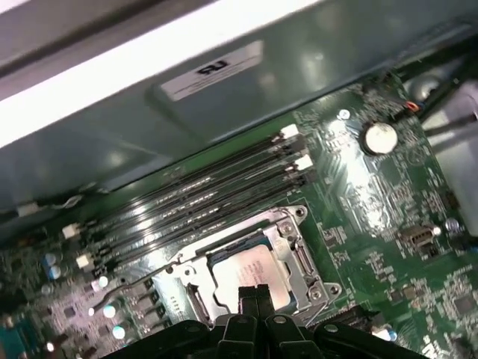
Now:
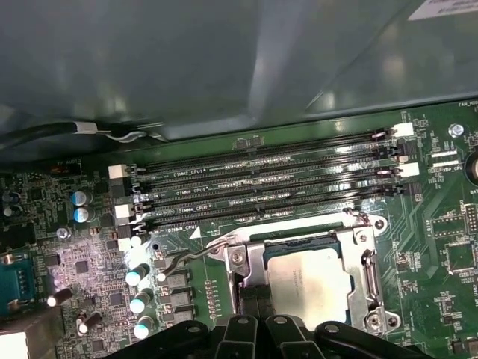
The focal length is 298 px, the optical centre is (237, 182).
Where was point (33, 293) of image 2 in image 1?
[37, 344]
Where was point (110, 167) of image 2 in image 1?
[63, 229]
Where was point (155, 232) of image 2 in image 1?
[119, 268]
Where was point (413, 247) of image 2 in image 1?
[335, 222]
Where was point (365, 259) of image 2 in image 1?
[293, 245]
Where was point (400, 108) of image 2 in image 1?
[291, 110]
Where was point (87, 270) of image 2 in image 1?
[74, 314]
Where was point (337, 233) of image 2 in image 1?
[264, 230]
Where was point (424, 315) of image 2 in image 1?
[361, 277]
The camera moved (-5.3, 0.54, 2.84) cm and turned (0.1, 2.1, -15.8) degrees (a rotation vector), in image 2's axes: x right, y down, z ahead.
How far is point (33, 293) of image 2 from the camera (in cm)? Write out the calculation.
Match in image 1: (37, 344)
Lens distortion: small
Without the rotation = (37, 344) rotated by (-0.1, -2.1, 15.8) degrees = (-18, 285)
Disparity in x = -18 - 33 = -51 px
Pixels from centre = -18 - 237 = -255 px
Depth = (focal length · move right - pixels from centre · move ahead) / disparity = (298 · (-5.3) - (-255) · 2.84) / (-51) = (-1579.4 - (-724.2)) / (-51) = -855.2 / (-51) = 16.8 cm
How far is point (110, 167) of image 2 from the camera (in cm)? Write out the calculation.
Match in image 1: (63, 229)
Lens distortion: small
Without the rotation = (63, 229) rotated by (-0.1, -2.1, 15.8) degrees = (42, 179)
Disparity in x = 42 - 110 = -68 px
Pixels from centre = 42 - 237 = -195 px
Depth = (focal length · move right - pixels from centre · move ahead) / disparity = (298 · (-5.3) - (-195) · 2.84) / (-68) = (-1579.4 - (-553.8)) / (-68) = -1025.6 / (-68) = 15.1 cm
